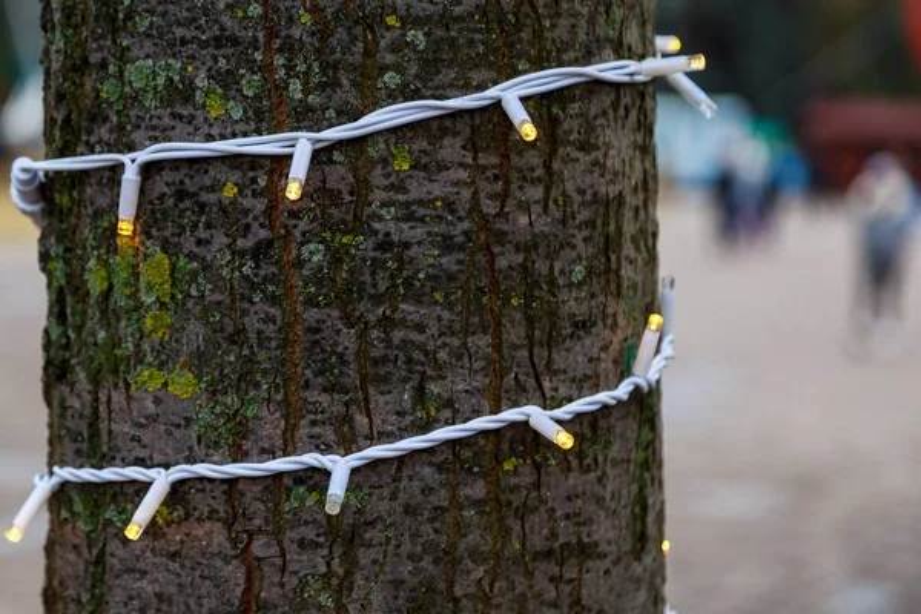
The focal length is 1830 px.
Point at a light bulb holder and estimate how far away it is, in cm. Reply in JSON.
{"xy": [148, 508], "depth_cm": 85.8}
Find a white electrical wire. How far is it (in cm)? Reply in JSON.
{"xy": [353, 129], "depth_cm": 83.5}
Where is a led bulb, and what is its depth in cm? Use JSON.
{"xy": [128, 201], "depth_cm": 85.2}
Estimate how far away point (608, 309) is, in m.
0.91
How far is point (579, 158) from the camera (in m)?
0.89
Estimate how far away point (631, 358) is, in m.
0.93
